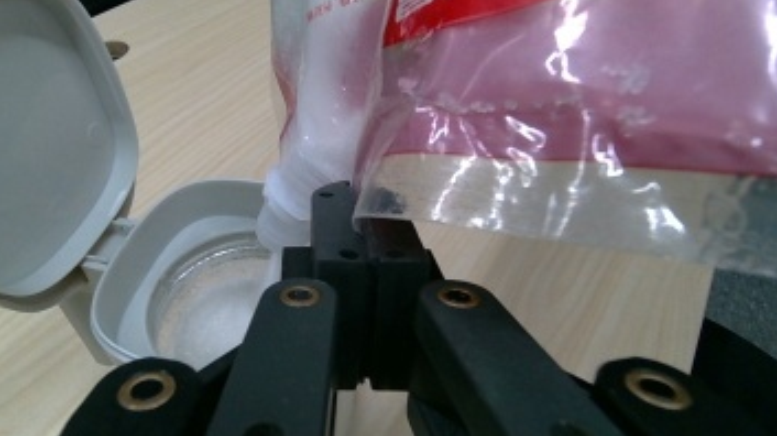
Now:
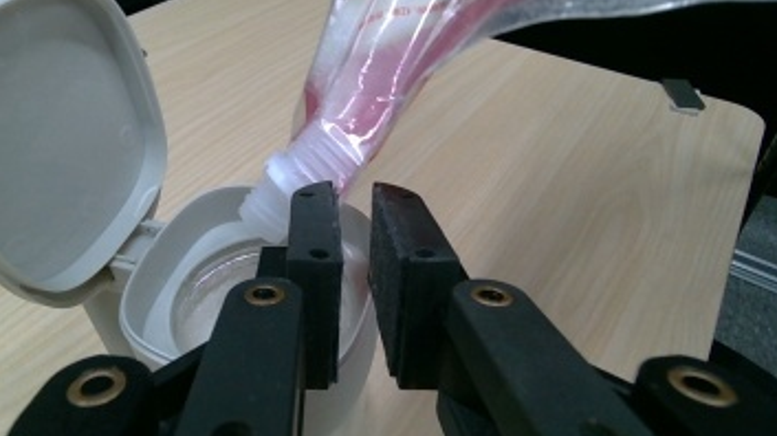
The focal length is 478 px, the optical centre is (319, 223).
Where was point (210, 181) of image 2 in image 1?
[194, 176]
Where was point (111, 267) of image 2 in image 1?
[82, 268]
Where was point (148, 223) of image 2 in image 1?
[120, 221]
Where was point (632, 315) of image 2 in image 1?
[622, 298]
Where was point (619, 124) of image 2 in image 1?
hidden
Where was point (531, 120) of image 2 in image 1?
hidden
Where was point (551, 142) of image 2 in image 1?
hidden
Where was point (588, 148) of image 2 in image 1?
hidden
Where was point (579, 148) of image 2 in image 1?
hidden
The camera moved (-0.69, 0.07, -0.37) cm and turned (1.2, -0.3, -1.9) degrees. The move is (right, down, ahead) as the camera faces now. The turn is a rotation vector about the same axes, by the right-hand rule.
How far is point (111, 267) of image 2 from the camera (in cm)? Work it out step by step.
Match in image 1: (82, 268)
Lens distortion: small
Corrected for the turn = (82, 268) rotated by (-1.2, 0.3, 1.9) degrees = (83, 270)
Parallax in x = 83 − 111 = -28 px
Pixels from centre = 83 − 319 = -236 px
Depth = (focal length × move right − pixels from centre × move ahead) ÷ parallax = (478 × (-0.69) − (-236) × (-0.37)) ÷ (-28) = (-329.82 − 87.32) ÷ (-28) = -417.14 ÷ (-28) = 14.9 cm
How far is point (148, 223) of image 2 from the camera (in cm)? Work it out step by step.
Match in image 1: (120, 221)
Lens distortion: small
Corrected for the turn = (120, 221) rotated by (-1.2, 0.3, 1.9) degrees = (123, 224)
Parallax in x = 123 − 148 = -25 px
Pixels from centre = 123 − 319 = -196 px
Depth = (focal length × move right − pixels from centre × move ahead) ÷ parallax = (478 × (-0.69) − (-196) × (-0.37)) ÷ (-25) = (-329.82 − 72.52) ÷ (-25) = -402.34 ÷ (-25) = 16.1 cm
